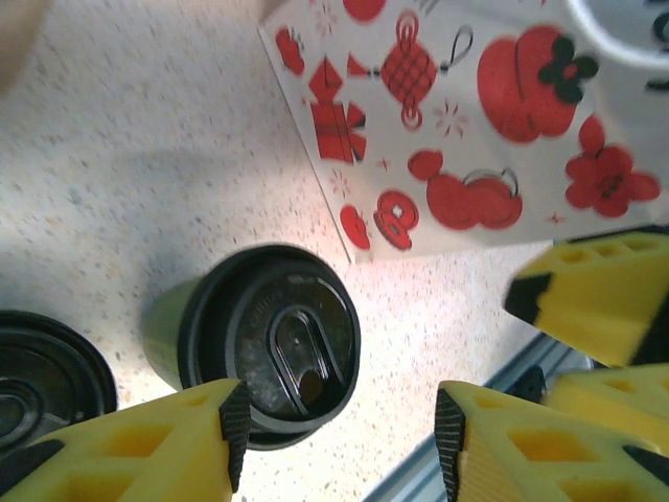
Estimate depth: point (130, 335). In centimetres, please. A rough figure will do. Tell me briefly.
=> The depth is 24 centimetres.
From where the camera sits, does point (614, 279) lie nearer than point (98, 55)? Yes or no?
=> yes
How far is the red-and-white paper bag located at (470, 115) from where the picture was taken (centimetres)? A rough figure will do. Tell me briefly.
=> That's 23 centimetres.
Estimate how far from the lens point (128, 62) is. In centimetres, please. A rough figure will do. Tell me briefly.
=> Approximately 26 centimetres.
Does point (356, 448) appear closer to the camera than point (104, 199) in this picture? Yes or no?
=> no
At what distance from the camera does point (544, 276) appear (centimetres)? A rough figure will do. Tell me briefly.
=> Point (544, 276) sits about 15 centimetres away.
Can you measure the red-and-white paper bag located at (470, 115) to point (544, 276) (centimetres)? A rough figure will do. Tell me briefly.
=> 12 centimetres or so.
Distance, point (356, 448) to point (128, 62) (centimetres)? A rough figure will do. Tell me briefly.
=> Estimated: 34 centimetres.
